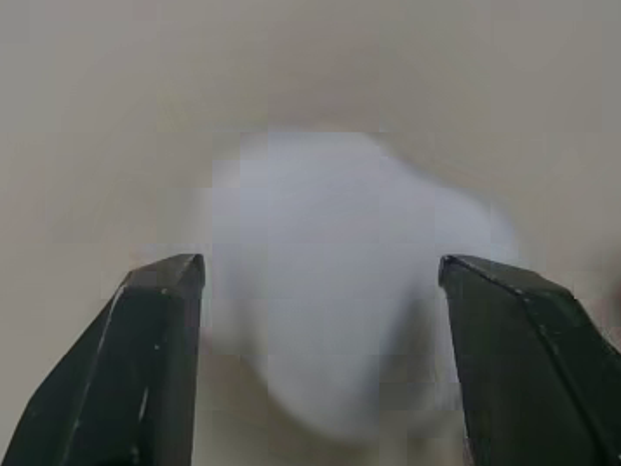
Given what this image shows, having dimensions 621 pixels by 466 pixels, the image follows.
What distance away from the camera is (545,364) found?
0.072m

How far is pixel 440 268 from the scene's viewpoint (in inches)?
3.91

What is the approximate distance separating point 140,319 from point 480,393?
44mm

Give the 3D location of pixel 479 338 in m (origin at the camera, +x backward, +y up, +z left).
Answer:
(-0.090, -0.014, -0.022)

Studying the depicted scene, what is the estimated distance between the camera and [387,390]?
0.338 ft

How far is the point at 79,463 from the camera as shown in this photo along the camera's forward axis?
0.197 ft

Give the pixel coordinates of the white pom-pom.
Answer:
(348, 266)

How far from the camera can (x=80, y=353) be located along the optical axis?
71 millimetres

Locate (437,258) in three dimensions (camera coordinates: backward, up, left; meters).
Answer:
(-0.109, -0.004, -0.020)

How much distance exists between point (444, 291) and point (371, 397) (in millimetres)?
19

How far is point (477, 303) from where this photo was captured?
3.60 inches

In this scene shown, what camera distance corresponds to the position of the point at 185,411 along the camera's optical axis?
0.265ft

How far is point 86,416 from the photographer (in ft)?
0.209
